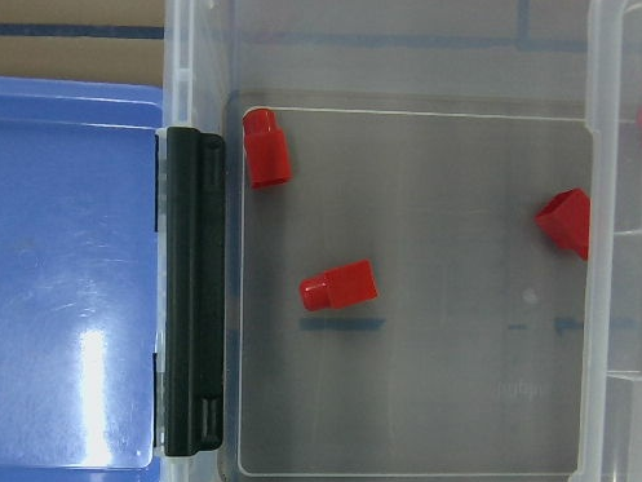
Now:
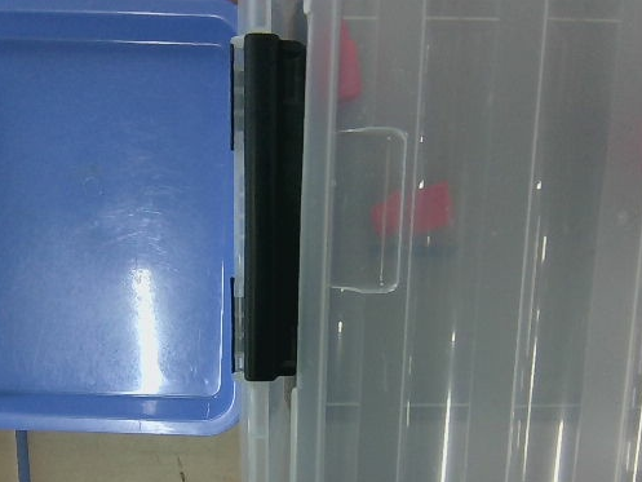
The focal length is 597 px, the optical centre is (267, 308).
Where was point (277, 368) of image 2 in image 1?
[197, 443]
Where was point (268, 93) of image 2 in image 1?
[189, 182]
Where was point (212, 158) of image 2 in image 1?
[147, 233]
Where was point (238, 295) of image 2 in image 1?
[160, 370]
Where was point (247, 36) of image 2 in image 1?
[169, 129]
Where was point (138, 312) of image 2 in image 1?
[70, 382]
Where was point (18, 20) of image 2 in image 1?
out of view
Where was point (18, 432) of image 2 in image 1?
out of view
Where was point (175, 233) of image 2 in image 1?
[109, 304]
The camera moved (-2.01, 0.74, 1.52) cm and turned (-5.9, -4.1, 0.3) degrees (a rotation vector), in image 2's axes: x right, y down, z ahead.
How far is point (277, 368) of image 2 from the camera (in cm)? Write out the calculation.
Same point in image 1: (197, 443)
Lens distortion: small
Corrected for the turn = (197, 443) rotated by (5.9, 4.1, -0.3) degrees = (241, 379)
Disparity in x = 241 - 277 = -36 px
Pixels from centre = 241 - 267 = -26 px
Depth = (focal length × move right - pixels from centre × move ahead) / disparity = (597 × (-2.01) - (-26) × 1.52) / (-36) = (-1199.97 - (-39.52)) / (-36) = -1160.45 / (-36) = 32.2 cm
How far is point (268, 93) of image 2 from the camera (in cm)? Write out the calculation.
Same point in image 1: (189, 182)
Lens distortion: small
Corrected for the turn = (189, 182) rotated by (5.9, 4.1, -0.3) degrees = (230, 118)
Disparity in x = 230 - 268 = -38 px
Pixels from centre = 230 - 267 = -37 px
Depth = (focal length × move right - pixels from centre × move ahead) / disparity = (597 × (-2.01) - (-37) × 1.52) / (-38) = (-1199.97 - (-56.24)) / (-38) = -1143.73 / (-38) = 30.1 cm
